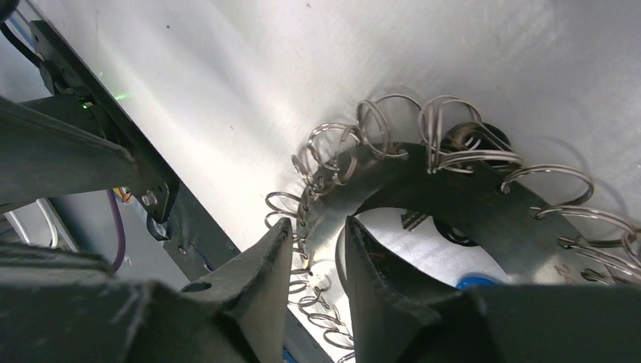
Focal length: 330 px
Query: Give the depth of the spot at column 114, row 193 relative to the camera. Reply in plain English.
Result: 0.354 metres or so.
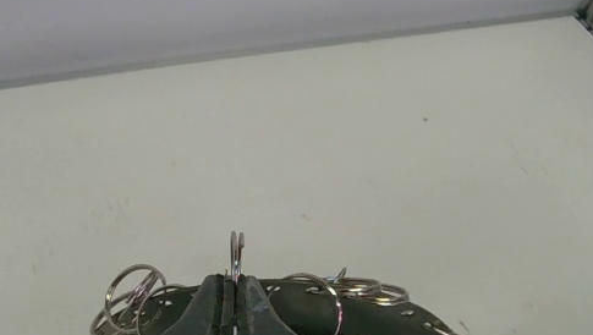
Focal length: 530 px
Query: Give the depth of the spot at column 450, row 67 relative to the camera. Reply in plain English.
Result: 0.858 metres or so.
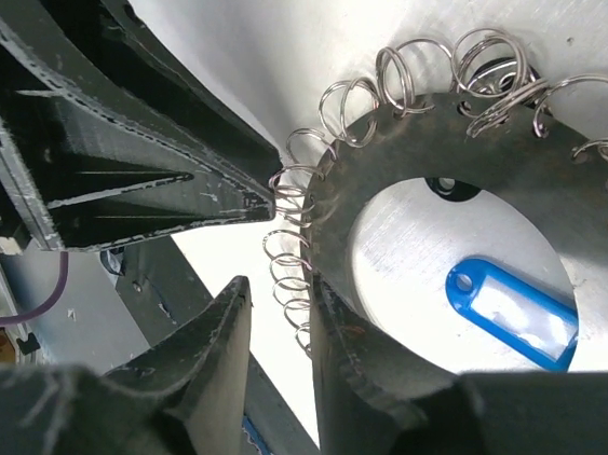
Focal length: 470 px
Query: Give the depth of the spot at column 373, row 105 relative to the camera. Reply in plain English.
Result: 0.164 metres or so.
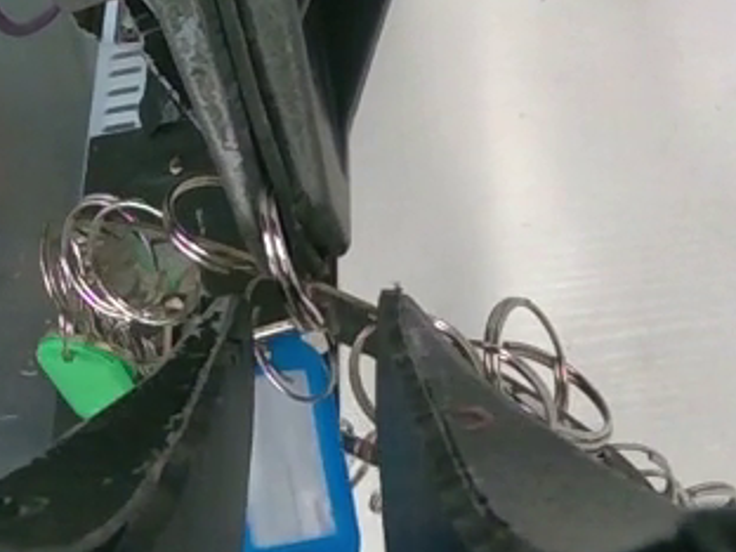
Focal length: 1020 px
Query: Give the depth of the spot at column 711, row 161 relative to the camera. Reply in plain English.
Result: 0.422 metres or so.
